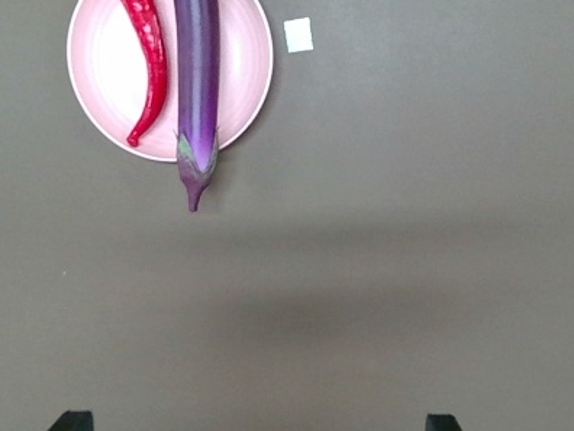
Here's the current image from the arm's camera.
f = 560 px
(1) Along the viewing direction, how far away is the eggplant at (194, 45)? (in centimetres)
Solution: about 49.1 centimetres
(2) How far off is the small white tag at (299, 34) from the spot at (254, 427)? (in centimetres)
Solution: about 41.9 centimetres
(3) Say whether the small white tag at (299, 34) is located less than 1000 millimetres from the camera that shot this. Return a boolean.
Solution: true
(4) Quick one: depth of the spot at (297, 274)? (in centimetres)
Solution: about 58.5 centimetres
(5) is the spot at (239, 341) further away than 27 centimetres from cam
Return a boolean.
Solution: true
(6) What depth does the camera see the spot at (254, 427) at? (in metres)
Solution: about 0.621 metres
